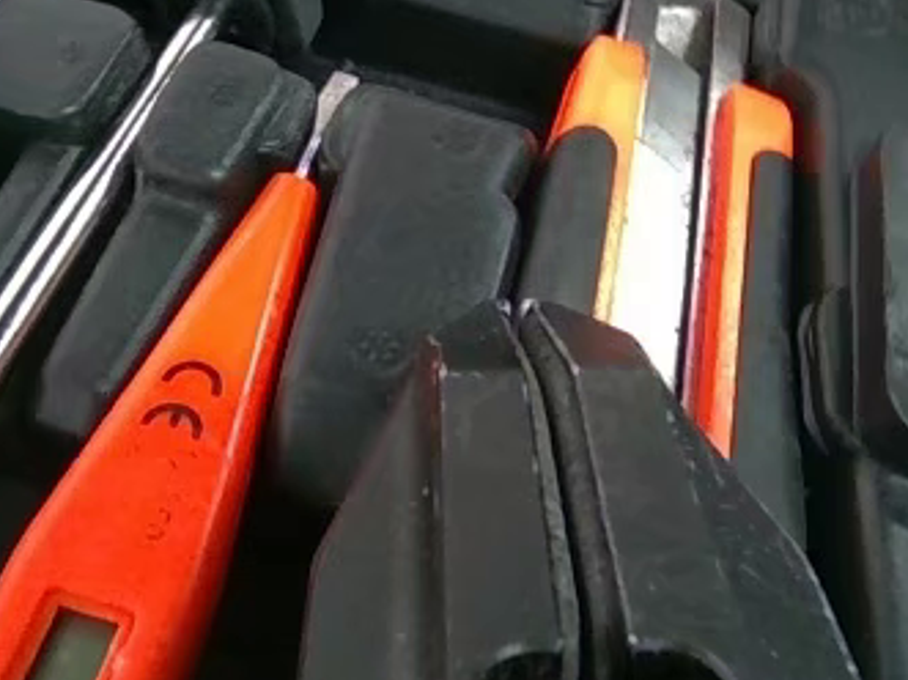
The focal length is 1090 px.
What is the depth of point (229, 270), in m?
0.11
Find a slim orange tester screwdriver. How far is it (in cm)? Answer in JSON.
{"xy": [113, 612], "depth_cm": 8.5}
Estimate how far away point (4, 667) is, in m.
0.08
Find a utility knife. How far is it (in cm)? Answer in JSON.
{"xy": [662, 212], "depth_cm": 12.1}
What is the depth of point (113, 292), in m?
0.11
